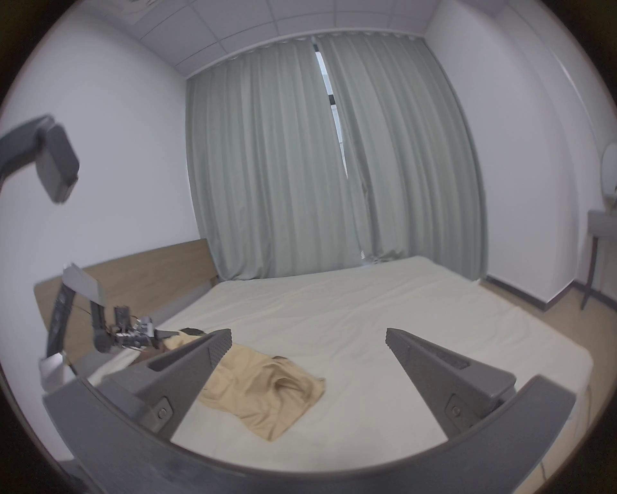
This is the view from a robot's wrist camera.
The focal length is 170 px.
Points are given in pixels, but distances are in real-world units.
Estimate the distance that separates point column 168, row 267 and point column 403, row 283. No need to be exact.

about 165 cm

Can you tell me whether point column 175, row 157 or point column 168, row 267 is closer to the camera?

point column 168, row 267

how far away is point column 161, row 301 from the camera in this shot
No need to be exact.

about 91 cm

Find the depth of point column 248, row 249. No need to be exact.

about 153 cm

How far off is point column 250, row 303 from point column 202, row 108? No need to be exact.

about 203 cm

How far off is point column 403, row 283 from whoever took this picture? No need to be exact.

about 93 cm

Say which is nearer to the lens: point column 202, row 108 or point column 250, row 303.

point column 250, row 303

